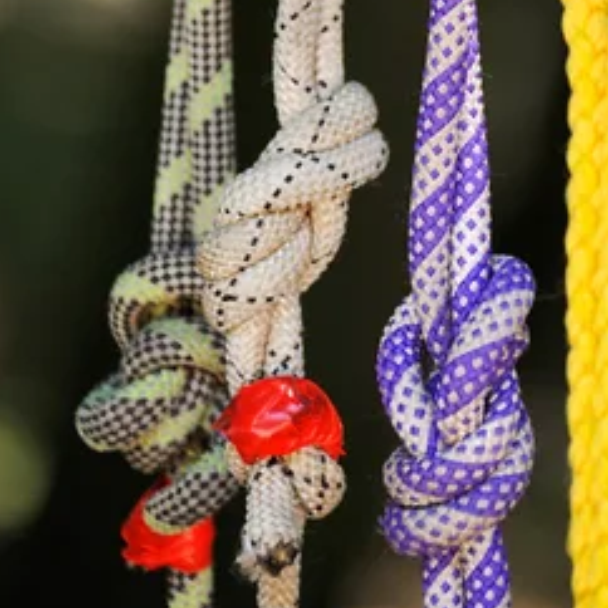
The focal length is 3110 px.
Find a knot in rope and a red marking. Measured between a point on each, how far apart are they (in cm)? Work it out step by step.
Knot in rope: at (287, 219), depth ≈ 82.4 cm
Red marking: at (282, 420), depth ≈ 82.1 cm
Difference in the image plane ≈ 5.3 cm
Depth difference = 82.4 - 82.1 = 0.3 cm
Straight-line distance = √(difference in the image plane² + depth difference²) = √(5.3² + 0.3²) = 5.3 cm
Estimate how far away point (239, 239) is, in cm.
82.0
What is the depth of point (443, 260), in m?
0.801
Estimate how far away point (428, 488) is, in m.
0.792
